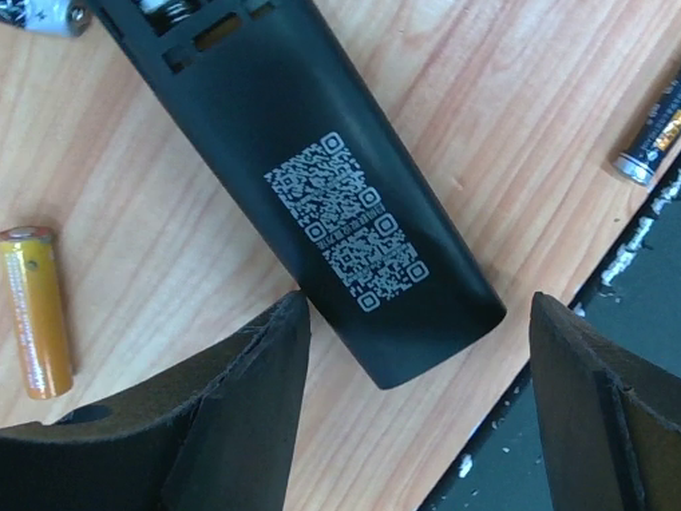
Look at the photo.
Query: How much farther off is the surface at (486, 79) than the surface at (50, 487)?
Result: Roughly 8.3 centimeters.
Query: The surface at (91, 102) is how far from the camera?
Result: Roughly 14.0 centimeters.
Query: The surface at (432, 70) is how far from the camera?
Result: Roughly 13.4 centimeters.
